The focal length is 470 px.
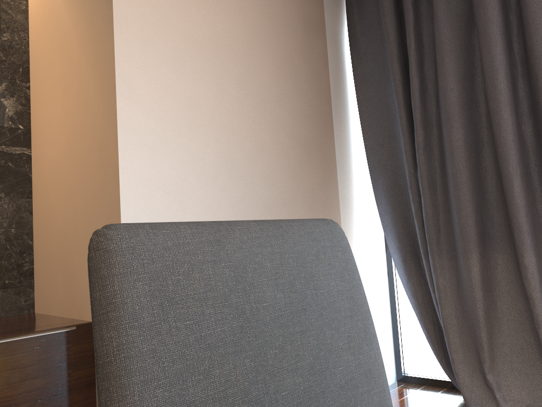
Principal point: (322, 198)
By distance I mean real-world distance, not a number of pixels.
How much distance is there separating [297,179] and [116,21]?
110 cm

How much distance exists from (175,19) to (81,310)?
4.09ft

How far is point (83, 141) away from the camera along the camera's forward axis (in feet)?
6.17

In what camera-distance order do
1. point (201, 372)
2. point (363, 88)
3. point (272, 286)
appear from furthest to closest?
point (363, 88) > point (272, 286) > point (201, 372)

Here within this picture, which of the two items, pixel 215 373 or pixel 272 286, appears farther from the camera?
pixel 272 286

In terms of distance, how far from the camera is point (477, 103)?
251cm

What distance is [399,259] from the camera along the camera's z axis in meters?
2.82

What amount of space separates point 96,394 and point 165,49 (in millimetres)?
1364

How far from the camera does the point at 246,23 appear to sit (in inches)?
89.3

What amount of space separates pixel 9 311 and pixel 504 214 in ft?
8.03

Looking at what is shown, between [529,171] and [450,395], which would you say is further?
[450,395]

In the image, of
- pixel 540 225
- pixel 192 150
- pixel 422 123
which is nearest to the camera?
pixel 192 150

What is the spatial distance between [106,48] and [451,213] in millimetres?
1782

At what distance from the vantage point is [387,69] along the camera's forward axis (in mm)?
2923

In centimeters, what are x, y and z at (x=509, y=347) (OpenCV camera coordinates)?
(90, 72, 225)

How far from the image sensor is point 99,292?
42 cm

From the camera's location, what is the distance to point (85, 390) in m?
1.74

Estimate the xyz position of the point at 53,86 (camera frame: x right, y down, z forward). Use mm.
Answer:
(-1227, -515, 2128)

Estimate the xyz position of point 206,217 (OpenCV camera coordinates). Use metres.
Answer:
(-0.48, 0.08, 1.94)

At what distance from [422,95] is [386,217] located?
2.49ft

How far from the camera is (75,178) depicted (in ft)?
6.34

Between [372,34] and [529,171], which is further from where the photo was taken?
[372,34]

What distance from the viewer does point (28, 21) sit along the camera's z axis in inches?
94.1
